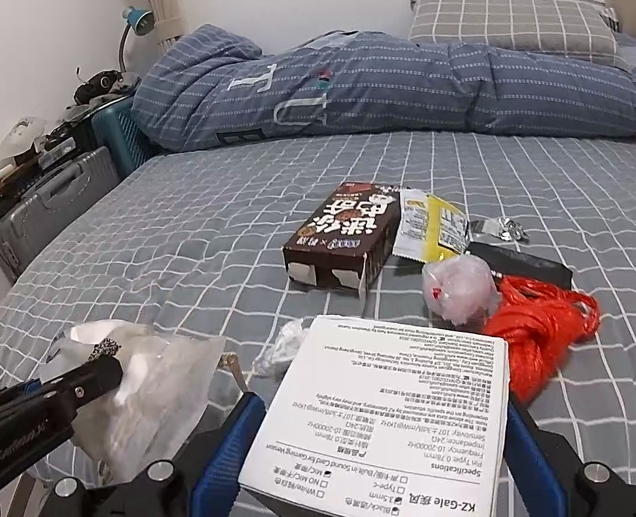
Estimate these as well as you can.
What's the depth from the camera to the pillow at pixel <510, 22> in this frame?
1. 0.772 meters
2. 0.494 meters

1

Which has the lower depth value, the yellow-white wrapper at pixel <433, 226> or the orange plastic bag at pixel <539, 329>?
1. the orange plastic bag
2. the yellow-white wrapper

1

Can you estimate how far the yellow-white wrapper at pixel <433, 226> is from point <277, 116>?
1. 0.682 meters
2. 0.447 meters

1

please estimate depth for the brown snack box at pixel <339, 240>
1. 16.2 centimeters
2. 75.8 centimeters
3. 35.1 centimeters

3

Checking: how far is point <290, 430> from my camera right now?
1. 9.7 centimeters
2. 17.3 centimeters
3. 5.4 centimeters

1

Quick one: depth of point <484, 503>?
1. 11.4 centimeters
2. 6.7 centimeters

2

